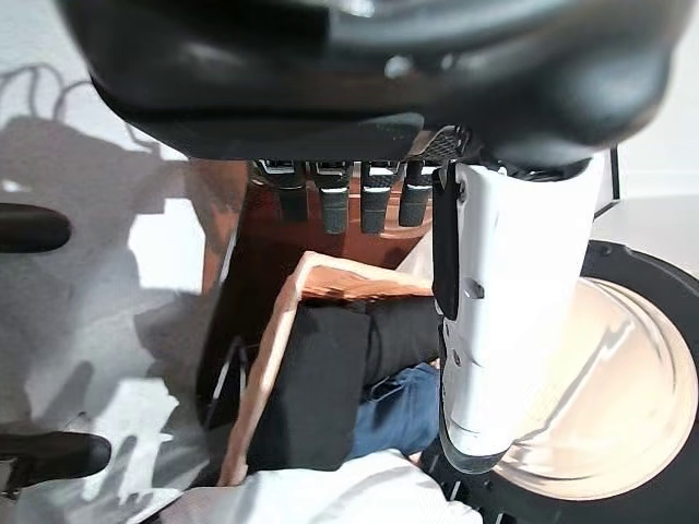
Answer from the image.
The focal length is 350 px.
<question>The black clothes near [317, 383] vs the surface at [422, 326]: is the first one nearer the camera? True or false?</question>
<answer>True.</answer>
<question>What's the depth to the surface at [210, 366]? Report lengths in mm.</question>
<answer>618 mm.</answer>
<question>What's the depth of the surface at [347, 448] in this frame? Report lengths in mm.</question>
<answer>333 mm.</answer>
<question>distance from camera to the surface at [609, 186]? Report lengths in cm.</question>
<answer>159.7 cm.</answer>
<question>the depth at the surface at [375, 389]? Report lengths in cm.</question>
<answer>35.0 cm.</answer>
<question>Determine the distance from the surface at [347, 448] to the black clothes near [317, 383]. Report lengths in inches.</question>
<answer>3.0 in.</answer>
